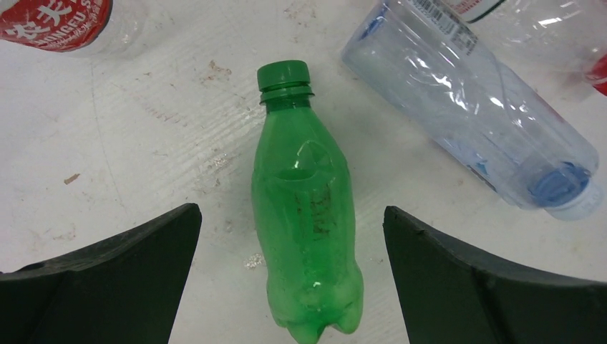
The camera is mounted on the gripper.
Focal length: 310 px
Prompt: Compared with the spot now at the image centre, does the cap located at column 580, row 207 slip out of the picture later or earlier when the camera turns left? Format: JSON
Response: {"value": "earlier"}

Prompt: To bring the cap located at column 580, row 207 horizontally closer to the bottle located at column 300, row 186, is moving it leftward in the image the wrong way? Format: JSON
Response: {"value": "no"}

